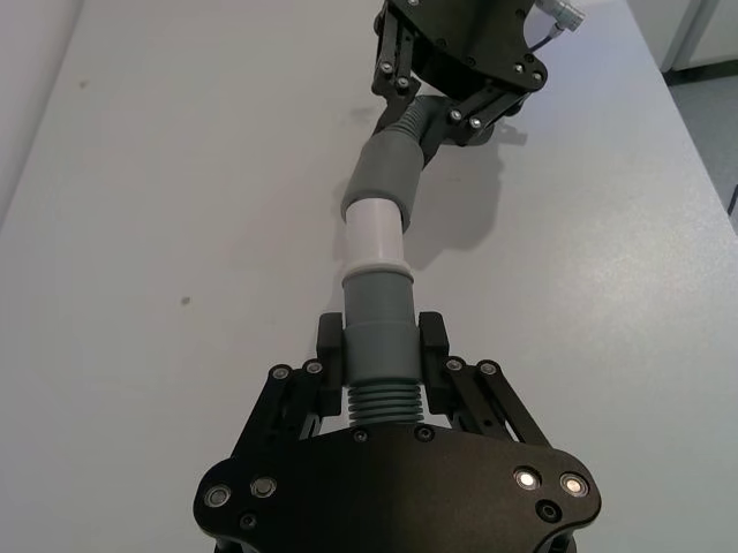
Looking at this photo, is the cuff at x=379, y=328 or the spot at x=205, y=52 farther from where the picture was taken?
the spot at x=205, y=52
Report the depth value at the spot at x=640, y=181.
266 mm
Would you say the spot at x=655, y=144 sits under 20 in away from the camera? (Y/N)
Y
